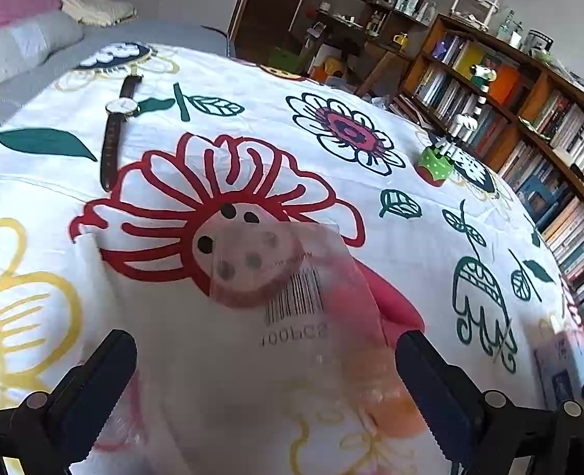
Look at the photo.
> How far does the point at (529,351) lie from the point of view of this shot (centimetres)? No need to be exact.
approx. 24 centimeters
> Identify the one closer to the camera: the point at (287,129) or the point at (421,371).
the point at (421,371)
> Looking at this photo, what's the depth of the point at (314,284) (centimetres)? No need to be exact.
approx. 16 centimeters
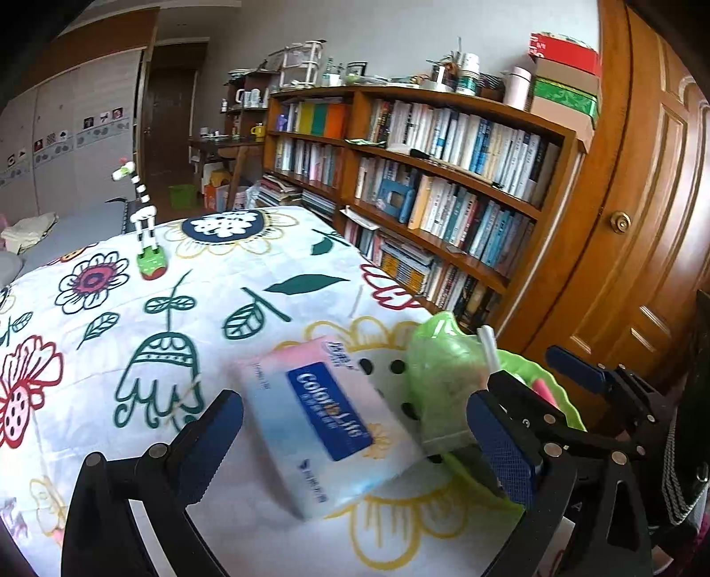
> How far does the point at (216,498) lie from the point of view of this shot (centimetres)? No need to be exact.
approx. 14 centimeters
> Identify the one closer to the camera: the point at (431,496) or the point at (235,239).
the point at (431,496)
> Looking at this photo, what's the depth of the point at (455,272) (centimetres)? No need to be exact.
approx. 93 centimeters
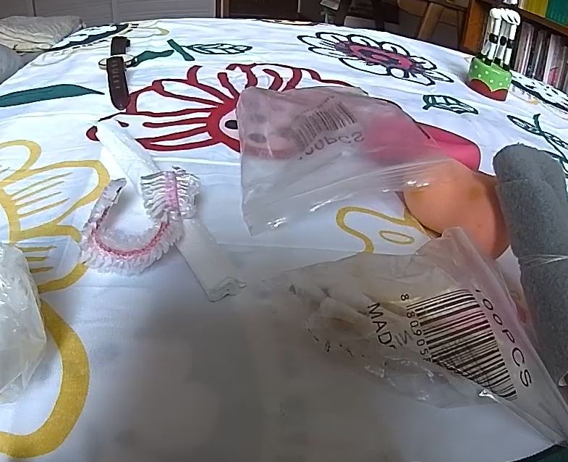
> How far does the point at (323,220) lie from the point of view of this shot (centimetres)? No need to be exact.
approx. 19 centimeters
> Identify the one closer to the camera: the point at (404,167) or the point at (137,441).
the point at (137,441)
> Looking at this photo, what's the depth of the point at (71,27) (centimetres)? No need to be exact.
approx. 198 centimeters
